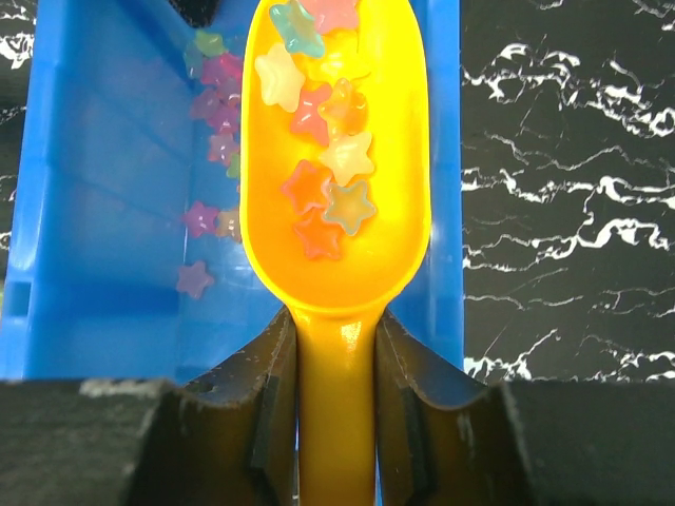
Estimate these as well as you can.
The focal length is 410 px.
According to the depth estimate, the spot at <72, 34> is 158 mm from the camera.
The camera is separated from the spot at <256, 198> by 123 mm.
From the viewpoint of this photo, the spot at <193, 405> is 42 mm away.
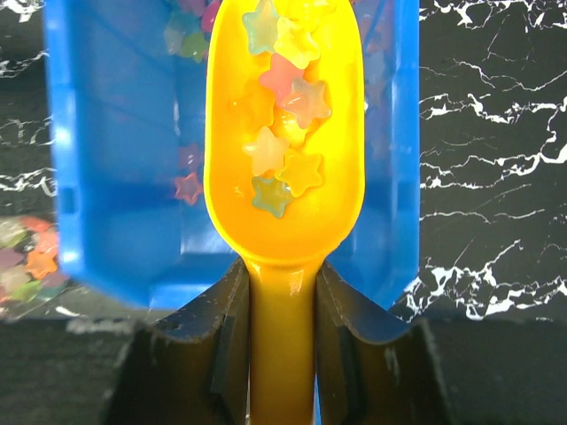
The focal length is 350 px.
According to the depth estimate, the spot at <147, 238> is 200 mm from the camera.
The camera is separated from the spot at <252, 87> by 122 mm.
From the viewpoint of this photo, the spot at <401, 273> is 152 mm away.
